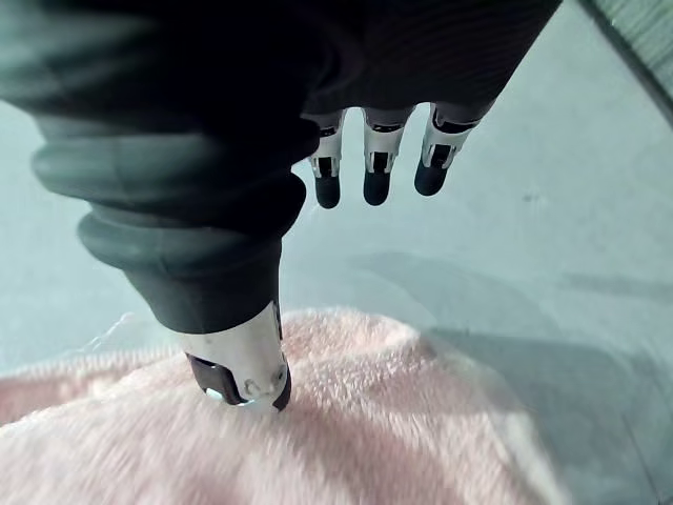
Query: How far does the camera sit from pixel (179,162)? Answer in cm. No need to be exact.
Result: 5 cm
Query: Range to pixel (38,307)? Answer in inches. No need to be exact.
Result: 7 in
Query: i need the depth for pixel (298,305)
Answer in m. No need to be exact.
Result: 0.23 m
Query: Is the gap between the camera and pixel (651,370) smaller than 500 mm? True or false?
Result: True
